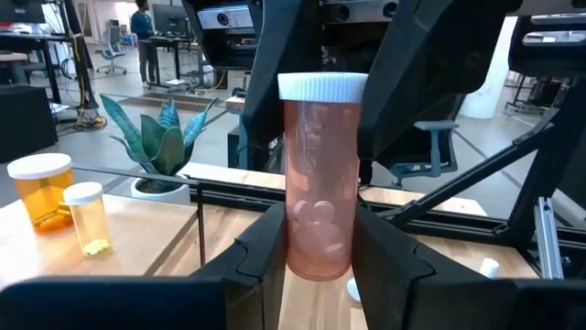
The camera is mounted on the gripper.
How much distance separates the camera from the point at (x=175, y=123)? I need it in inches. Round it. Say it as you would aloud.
Twenty-two inches.
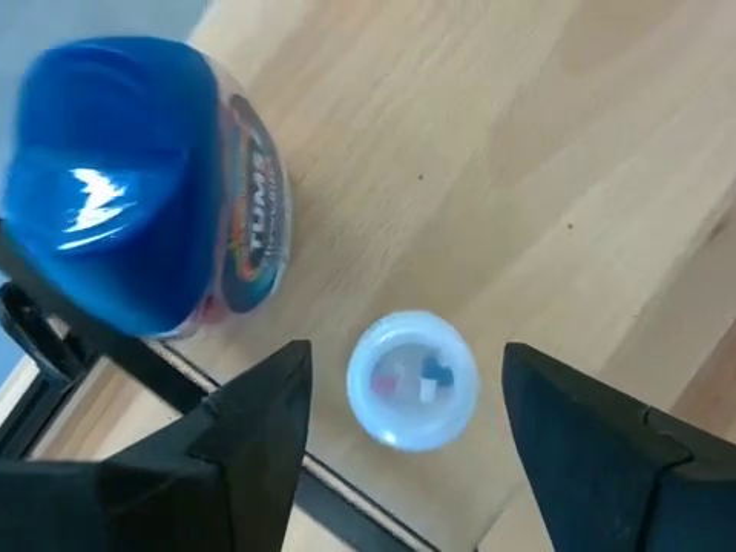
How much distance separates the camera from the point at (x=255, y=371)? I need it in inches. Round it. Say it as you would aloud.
Three inches.
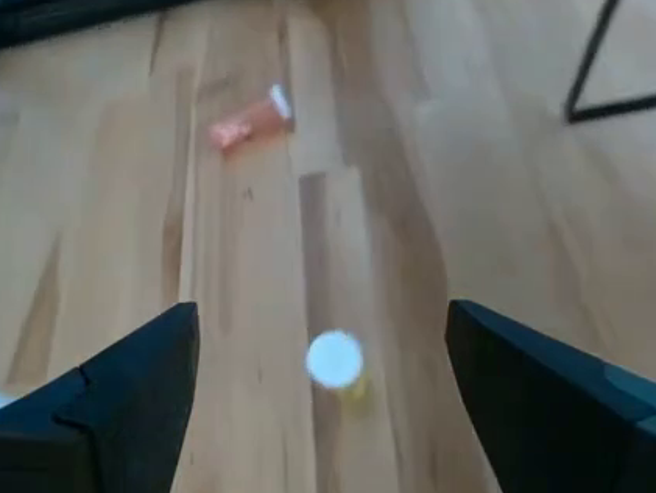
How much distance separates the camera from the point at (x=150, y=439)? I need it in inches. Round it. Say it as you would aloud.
Three inches.
